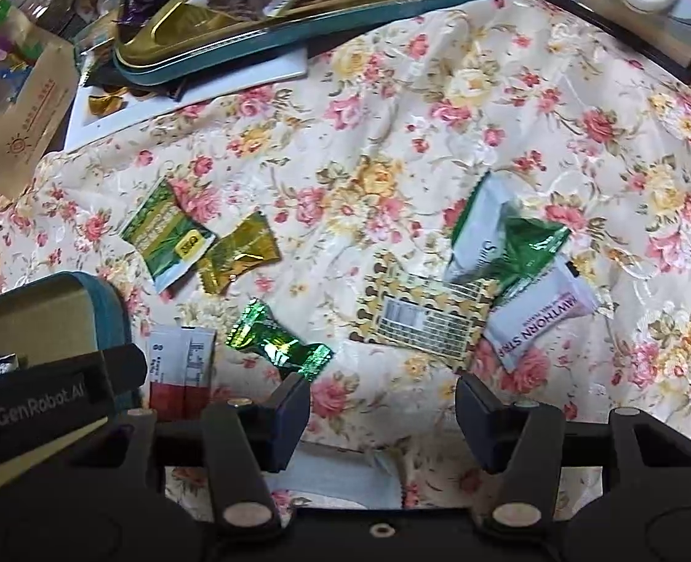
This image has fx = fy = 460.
depth at the spot at pixel (347,365): 9.9 inches
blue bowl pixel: Not found
gold patterned packet position in the image: (424,320)
the spot at pixel (439,32) observed depth: 9.9 inches
white hawthorn strip packet position in the image: (544,323)
the green foil candy at (279,342) range from camera: 9.9 inches
